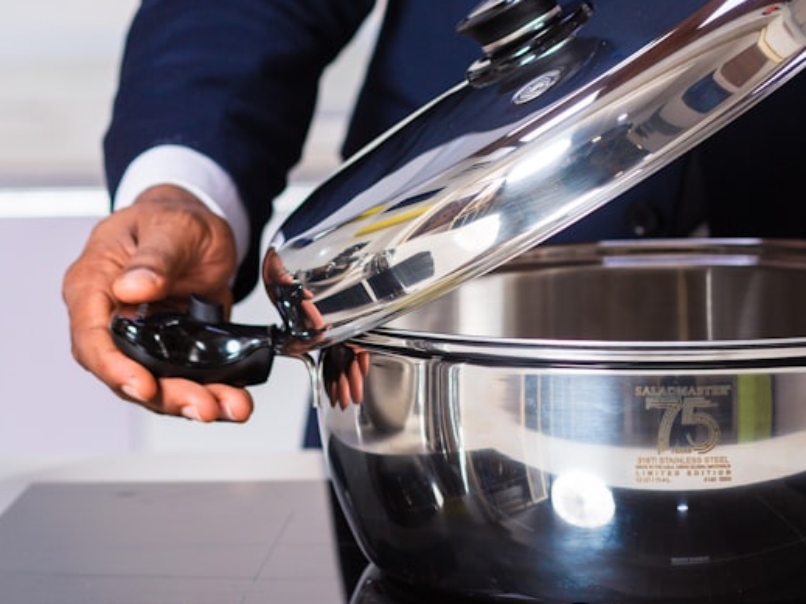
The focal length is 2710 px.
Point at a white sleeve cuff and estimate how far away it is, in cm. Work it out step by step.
Pixel: (193, 182)
Opposite edges: (132, 160), (249, 215)
Span in pixels = √((249 - 132)² + (215 - 160)²) = 129 px
Actual span ≈ 7.5 cm
Depth = focal length · actual span / span in pixels = 2710 · 7.5 / 129 = 157.6 cm
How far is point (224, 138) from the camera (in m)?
1.610
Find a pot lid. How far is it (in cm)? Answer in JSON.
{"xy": [570, 112], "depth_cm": 109.5}
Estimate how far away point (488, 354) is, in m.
1.126
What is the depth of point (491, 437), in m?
1.144
